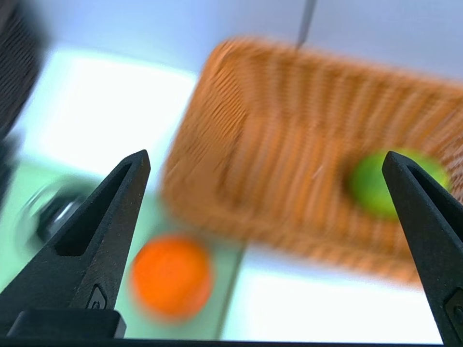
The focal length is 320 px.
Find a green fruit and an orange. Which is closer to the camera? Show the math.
Green fruit: pixel (367, 182), depth ≈ 29.3 cm
Orange: pixel (170, 280), depth ≈ 25.1 cm
Comparison: 25.1 < 29.3
Closer to the camera: orange
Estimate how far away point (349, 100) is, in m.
0.335
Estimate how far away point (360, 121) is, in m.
0.354
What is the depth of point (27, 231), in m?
0.336
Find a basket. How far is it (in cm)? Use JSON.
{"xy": [294, 111], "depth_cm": 36.8}
